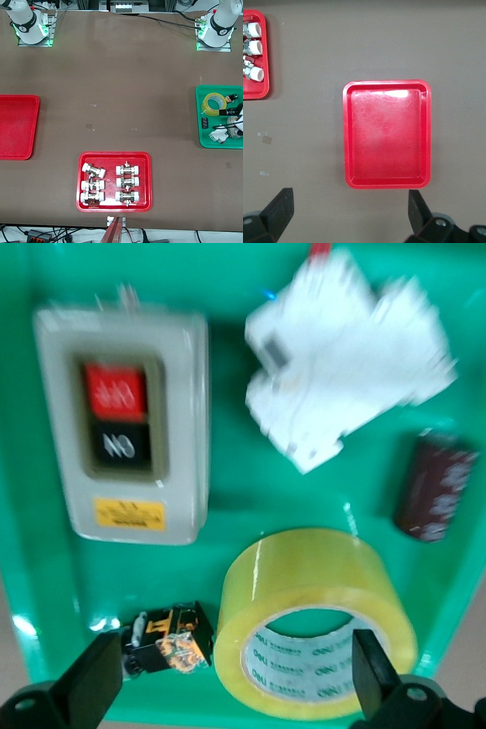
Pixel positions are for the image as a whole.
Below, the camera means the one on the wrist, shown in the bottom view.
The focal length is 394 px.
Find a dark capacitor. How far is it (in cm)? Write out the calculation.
Location: (434, 486)
Edges: (411, 536), (451, 436)
Apparent size = √((451 − 411)² + (536 − 436)²) = 108 px
Actual size ≈ 5.4 cm
Depth = focal length × actual size / apparent size = 394 × 5.4 / 108 = 19.7 cm
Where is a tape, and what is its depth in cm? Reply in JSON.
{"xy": [317, 633], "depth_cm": 27.5}
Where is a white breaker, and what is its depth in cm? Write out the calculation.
Location: (341, 371)
Edges: (293, 278), (377, 416)
Apparent size = √((377 − 293)² + (416 − 278)²) = 162 px
Actual size ≈ 6.3 cm
Depth = focal length × actual size / apparent size = 394 × 6.3 / 162 = 15.3 cm
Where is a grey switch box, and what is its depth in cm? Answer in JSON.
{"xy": [123, 424], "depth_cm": 15.2}
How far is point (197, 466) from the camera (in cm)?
16.6
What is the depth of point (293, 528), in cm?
23.3
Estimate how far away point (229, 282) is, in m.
0.169
